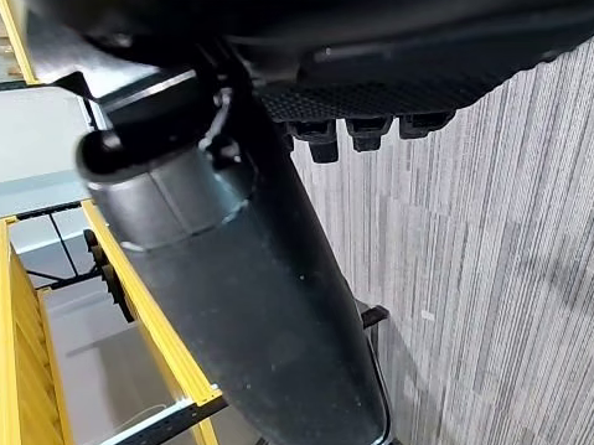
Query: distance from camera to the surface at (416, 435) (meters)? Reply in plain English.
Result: The z-distance from the camera to the surface at (416, 435) is 1.195 meters.
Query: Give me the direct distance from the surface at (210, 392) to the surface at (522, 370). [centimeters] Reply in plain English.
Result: The distance of the surface at (210, 392) from the surface at (522, 370) is about 71.9 centimeters.
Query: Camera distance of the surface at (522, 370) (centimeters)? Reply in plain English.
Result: The distance from the camera to the surface at (522, 370) is 77.8 centimeters.
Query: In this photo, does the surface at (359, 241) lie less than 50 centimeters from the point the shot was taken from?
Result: no
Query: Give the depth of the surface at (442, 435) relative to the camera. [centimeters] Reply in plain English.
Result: The camera is separated from the surface at (442, 435) by 107.6 centimeters.
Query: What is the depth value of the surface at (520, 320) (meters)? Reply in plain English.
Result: Along the camera's viewing axis, the surface at (520, 320) is 0.758 meters out.
